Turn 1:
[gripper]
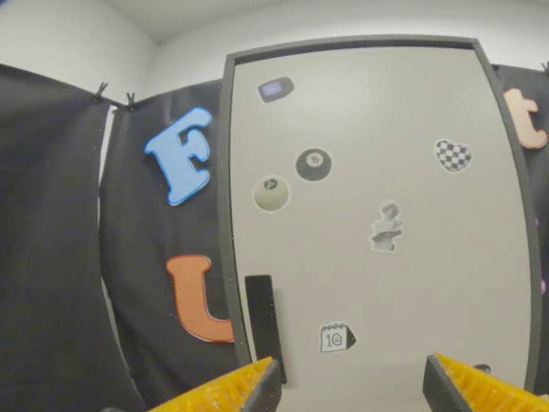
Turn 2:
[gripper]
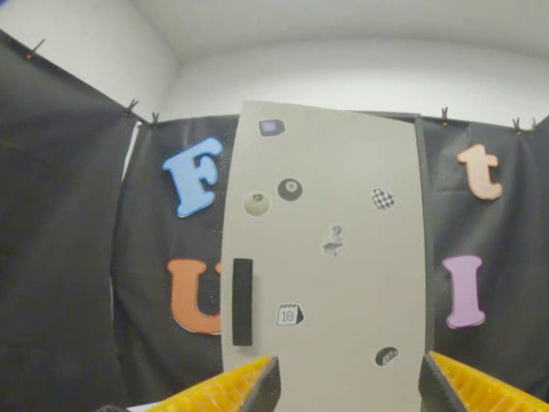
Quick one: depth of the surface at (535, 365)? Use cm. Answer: 67.4
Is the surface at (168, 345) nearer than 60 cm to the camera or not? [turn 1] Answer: no
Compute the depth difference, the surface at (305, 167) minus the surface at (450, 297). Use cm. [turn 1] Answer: 8.2
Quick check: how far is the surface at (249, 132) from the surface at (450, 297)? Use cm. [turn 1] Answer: 35.9
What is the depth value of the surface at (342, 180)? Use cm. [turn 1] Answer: 36.4
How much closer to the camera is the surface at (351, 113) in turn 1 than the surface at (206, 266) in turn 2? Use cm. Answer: 73.1
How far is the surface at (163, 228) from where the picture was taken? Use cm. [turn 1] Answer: 105.6
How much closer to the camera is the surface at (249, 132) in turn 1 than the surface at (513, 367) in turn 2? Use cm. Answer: 30.1
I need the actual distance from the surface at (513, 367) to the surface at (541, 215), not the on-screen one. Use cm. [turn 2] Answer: 71.5
